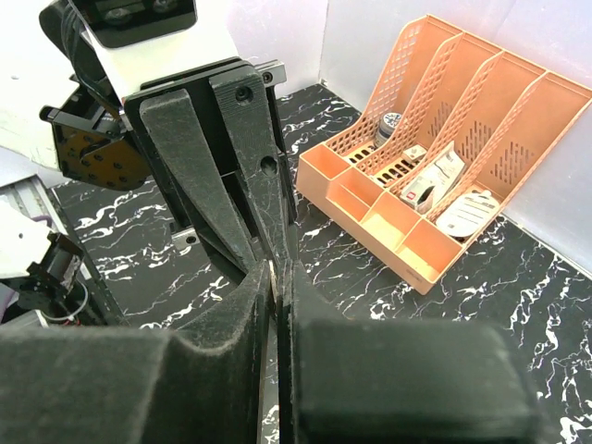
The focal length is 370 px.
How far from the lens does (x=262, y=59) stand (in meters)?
0.87

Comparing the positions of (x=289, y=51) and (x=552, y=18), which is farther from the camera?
(x=289, y=51)

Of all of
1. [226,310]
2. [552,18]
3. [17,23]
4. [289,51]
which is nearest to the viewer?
[226,310]

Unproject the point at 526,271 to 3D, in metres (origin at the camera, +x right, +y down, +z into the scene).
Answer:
(0.428, 0.086, 0.671)

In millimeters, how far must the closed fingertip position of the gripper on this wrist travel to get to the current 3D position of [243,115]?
67

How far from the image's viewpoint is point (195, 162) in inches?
6.25

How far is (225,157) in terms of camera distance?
0.17m

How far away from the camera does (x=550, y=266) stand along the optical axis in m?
0.68

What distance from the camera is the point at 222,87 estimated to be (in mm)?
153

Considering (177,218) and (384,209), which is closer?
(177,218)

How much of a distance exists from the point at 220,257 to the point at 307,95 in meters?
0.85

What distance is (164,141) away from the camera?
0.15 m

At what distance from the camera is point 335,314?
0.09 m

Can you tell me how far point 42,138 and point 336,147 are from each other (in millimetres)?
583

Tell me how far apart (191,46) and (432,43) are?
671 mm

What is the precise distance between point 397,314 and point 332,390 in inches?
23.76

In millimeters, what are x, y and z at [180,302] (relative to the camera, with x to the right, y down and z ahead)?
(-184, 121, 576)

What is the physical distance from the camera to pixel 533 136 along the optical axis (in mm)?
651

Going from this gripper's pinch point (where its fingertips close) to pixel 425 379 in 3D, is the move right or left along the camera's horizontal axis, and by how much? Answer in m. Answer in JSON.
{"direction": "right", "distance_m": 0.019}

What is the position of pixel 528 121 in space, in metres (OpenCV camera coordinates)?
(0.415, -0.186, 0.644)

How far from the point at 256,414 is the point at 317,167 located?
26.32 inches

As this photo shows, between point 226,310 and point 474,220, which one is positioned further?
point 474,220

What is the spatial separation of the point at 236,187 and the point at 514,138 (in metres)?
0.69

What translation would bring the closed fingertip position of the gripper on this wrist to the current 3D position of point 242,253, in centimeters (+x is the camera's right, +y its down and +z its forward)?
(-1.6, -0.4, 1.6)

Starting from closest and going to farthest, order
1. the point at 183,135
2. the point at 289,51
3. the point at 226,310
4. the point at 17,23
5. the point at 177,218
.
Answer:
the point at 226,310
the point at 183,135
the point at 177,218
the point at 17,23
the point at 289,51

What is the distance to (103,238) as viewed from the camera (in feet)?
2.09

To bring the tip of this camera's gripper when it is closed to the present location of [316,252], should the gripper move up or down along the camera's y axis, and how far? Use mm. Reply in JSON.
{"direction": "down", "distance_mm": 31}
